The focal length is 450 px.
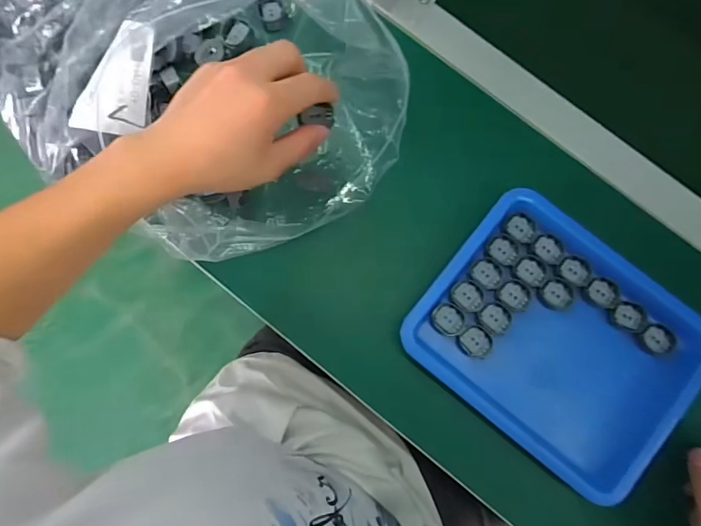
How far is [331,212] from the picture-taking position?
1.367 ft

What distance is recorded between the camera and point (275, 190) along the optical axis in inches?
16.59

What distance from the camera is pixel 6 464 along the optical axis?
0.702 feet

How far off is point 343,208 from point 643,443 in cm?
31.3

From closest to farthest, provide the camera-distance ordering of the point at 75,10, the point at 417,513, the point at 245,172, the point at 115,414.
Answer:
the point at 245,172 < the point at 75,10 < the point at 417,513 < the point at 115,414

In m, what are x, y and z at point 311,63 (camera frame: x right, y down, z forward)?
(-0.036, -0.185, 0.423)

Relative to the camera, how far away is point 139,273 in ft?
3.444

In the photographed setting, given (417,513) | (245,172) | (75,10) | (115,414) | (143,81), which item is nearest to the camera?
(245,172)

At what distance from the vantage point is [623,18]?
0.645 m

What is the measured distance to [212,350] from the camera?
1031mm

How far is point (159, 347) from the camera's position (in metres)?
1.049

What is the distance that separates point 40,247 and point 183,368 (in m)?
0.831

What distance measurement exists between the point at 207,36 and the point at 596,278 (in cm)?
41.2

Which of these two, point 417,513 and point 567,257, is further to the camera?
point 417,513

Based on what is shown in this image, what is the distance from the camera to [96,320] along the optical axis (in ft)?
3.442

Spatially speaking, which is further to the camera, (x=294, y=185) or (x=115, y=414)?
(x=115, y=414)

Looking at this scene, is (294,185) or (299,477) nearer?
(299,477)

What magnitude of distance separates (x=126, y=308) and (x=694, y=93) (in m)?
1.092

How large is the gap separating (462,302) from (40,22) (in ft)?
1.379

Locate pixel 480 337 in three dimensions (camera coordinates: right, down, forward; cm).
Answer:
(11.1, 6.4, 38.8)

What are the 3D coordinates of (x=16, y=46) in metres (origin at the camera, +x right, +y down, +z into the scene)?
(-0.276, -0.179, 0.376)

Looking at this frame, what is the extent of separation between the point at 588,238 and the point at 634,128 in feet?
1.130

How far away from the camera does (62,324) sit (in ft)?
3.405
